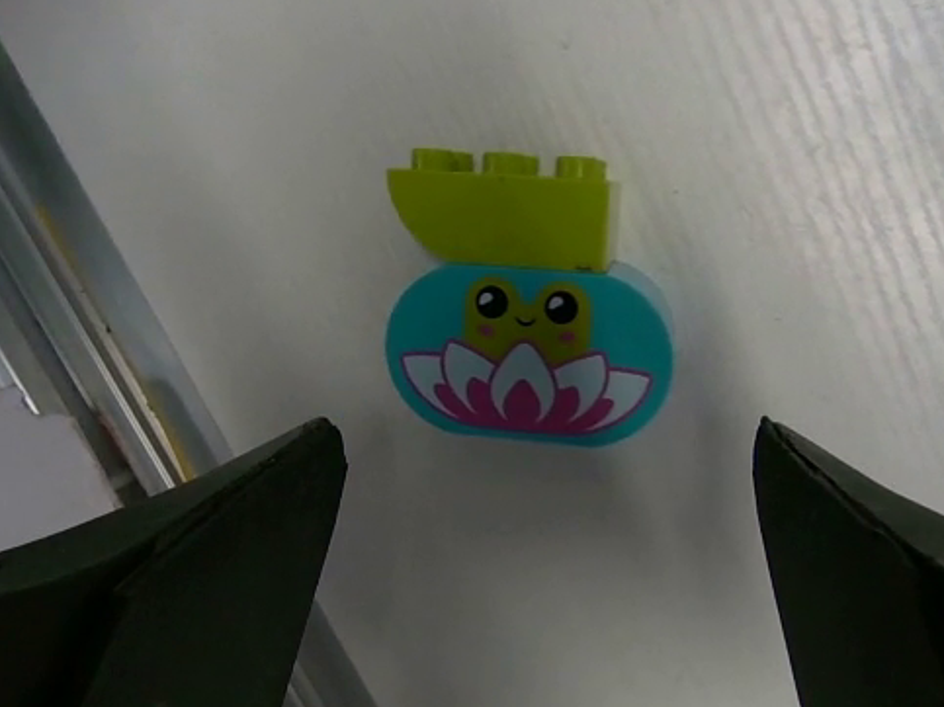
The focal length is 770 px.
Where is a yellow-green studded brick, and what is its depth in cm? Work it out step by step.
Pixel: (505, 200)
Opposite edges: (394, 203), (608, 215)
Size in the image = √((608 - 394)² + (215 - 203)²) = 214 px
True size ≈ 4.6 cm
Depth = focal length × true size / size in the image = 770 × 4.6 / 214 = 16.6 cm
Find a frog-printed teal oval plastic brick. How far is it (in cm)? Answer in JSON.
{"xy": [530, 358], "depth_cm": 16.5}
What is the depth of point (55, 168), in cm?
20.5
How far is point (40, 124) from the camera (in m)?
0.202
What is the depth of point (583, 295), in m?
0.161
